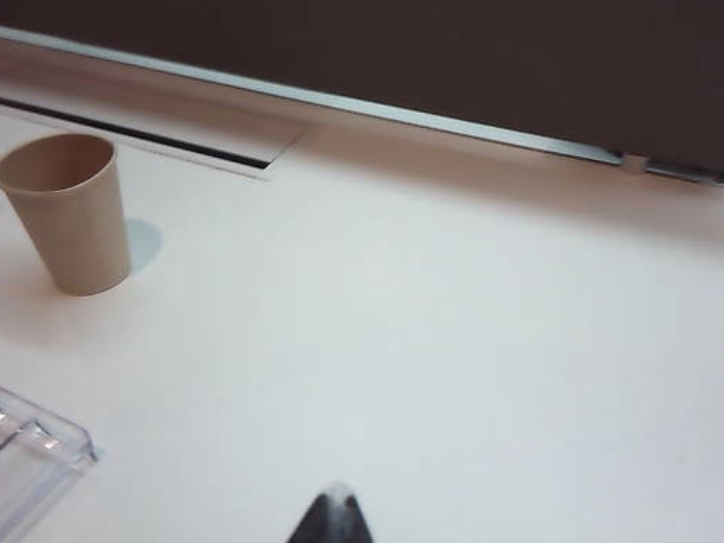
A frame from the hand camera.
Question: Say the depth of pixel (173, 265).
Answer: Roughly 48.5 centimeters

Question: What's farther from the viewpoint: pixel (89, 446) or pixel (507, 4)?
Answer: Pixel (507, 4)

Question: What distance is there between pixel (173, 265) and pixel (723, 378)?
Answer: Roughly 38.9 centimeters

